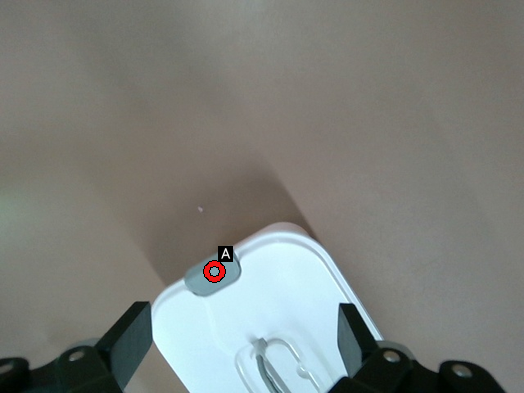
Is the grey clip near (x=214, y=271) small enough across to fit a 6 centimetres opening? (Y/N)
Y
